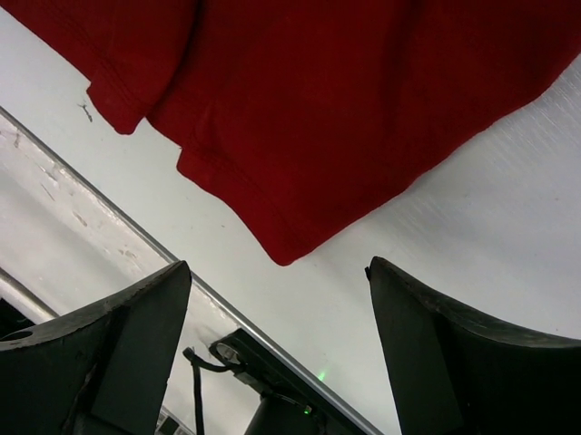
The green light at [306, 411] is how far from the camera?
Approximately 32.8 centimetres

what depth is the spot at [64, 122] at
Approximately 25.2 centimetres

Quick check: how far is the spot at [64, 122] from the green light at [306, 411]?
Approximately 31.1 centimetres

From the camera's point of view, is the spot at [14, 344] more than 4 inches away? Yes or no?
No

